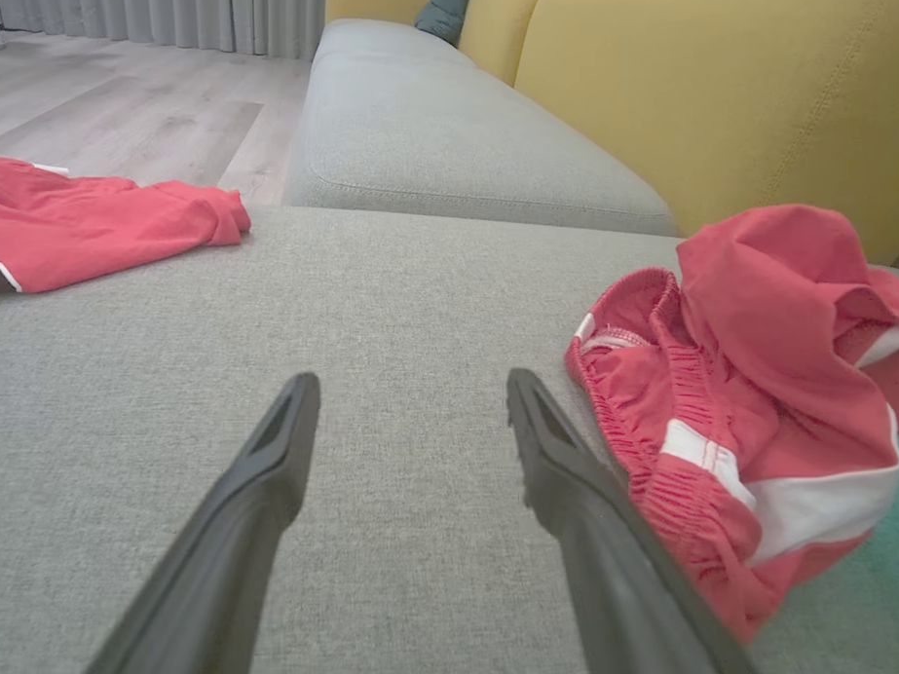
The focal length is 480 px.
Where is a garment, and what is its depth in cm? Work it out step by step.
Pixel: (758, 373)
Edges: (683, 282), (882, 515)
Size in the image = sqrt((882 - 683)^2 + (515 - 282)^2) = 306 px
True size ≈ 10.7 cm
Depth = focal length * true size / size in the image = 480 * 10.7 / 306 = 16.8 cm
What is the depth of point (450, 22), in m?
2.087
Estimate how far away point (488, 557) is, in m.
0.181
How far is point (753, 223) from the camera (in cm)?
18.3
